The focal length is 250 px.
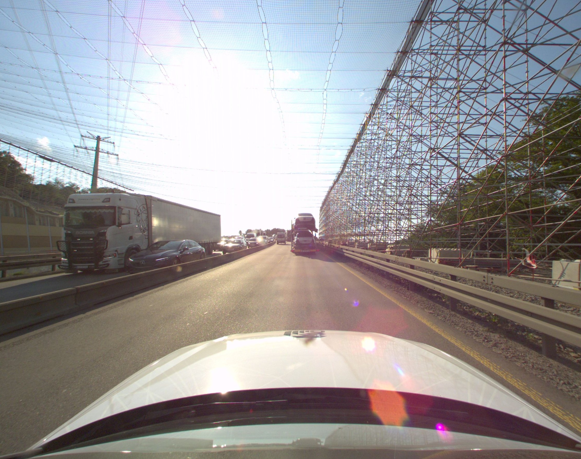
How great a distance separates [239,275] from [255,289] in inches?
125

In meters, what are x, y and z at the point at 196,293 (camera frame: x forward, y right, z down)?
(6.97, -2.56, 1.74)

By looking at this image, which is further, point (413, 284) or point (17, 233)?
point (17, 233)

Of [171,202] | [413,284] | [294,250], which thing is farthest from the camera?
[294,250]

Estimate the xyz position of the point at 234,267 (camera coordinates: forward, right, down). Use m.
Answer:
(13.36, -2.91, 1.98)

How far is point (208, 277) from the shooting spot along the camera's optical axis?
999 centimetres

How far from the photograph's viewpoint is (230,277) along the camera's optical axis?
9.85 m

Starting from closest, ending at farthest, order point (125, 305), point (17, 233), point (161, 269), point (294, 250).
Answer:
point (125, 305)
point (161, 269)
point (294, 250)
point (17, 233)

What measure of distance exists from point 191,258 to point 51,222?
69.9m

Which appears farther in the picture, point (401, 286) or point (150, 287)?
point (150, 287)

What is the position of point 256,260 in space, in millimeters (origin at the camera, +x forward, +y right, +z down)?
(17121, -2255, 2085)

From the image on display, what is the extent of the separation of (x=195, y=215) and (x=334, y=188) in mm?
47318

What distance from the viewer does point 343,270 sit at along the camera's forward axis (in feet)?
36.7

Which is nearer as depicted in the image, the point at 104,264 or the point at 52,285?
the point at 52,285

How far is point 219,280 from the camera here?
916cm

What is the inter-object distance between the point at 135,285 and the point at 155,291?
0.67m

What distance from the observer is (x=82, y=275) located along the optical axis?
11479 millimetres

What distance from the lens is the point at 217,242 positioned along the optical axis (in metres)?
27.7

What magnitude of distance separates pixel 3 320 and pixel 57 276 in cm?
912

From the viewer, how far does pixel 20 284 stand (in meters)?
9.46

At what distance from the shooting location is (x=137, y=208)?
44.3 feet

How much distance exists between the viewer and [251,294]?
6.76 meters

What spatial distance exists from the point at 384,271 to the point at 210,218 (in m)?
18.9
